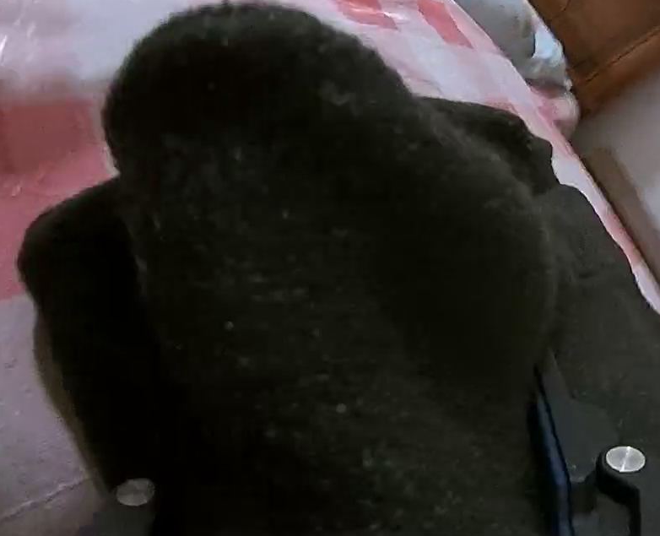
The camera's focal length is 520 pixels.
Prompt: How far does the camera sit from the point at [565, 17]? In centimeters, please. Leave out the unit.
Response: 144.1

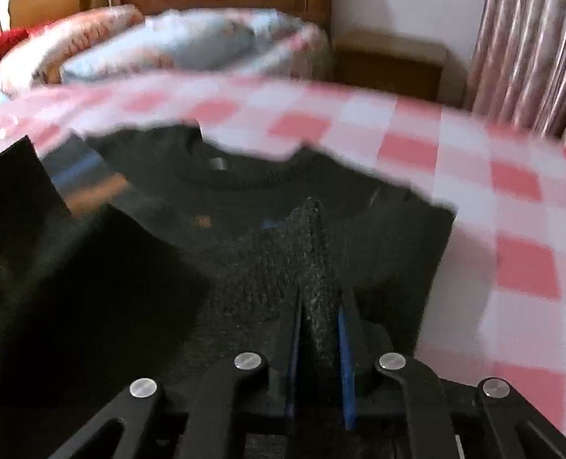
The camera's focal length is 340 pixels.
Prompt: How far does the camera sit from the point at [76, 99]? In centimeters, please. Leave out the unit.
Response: 45.9

